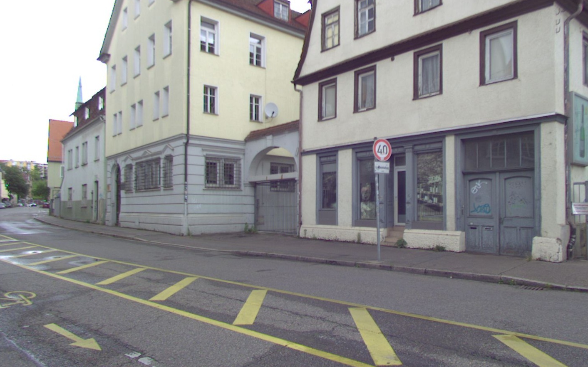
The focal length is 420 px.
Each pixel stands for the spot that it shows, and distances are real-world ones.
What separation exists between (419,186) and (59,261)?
10714 millimetres

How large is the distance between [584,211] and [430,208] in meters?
4.26

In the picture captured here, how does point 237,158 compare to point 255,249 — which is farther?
point 237,158

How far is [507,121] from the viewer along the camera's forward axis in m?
11.0

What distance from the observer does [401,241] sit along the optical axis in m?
13.2

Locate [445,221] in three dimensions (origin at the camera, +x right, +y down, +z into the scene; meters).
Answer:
(4.67, 1.12, 12.43)

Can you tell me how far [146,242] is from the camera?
703 inches

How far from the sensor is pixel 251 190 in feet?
69.8

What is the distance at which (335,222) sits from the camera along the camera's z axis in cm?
1608

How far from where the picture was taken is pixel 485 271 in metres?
8.91

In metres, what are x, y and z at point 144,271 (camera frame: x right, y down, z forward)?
(-3.35, 1.94, 9.54)

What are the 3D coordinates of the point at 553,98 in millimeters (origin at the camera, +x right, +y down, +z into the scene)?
(6602, -2107, 10205)

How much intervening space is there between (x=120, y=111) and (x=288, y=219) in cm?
1240

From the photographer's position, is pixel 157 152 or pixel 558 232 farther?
pixel 157 152

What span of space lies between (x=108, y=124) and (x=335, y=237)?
755 inches

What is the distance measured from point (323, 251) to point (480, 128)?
587cm

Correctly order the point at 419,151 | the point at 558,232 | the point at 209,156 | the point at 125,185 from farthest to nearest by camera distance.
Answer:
the point at 125,185 → the point at 209,156 → the point at 419,151 → the point at 558,232

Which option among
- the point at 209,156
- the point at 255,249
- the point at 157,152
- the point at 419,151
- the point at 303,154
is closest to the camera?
the point at 419,151

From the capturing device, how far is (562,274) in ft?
27.4

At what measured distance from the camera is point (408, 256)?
11.5 metres

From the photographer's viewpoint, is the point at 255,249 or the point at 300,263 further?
the point at 255,249

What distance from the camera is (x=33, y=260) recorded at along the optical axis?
11.7 meters

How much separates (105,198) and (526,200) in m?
25.9
